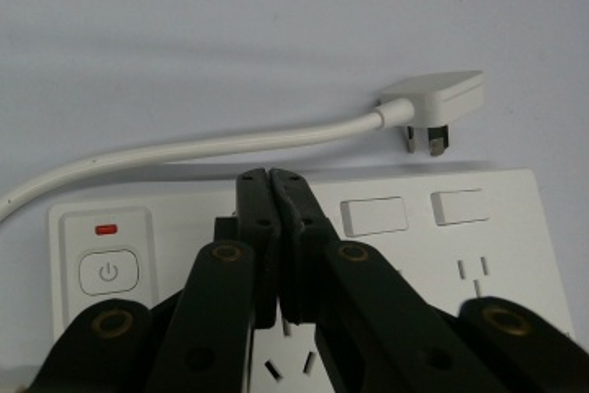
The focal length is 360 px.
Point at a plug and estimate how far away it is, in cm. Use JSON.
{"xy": [444, 94], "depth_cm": 14.8}
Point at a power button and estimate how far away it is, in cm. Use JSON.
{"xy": [107, 267], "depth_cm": 11.4}
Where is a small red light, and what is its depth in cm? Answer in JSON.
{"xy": [102, 230], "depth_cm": 11.6}
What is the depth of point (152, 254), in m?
0.119
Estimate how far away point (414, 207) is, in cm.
14.9
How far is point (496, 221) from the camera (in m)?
0.159
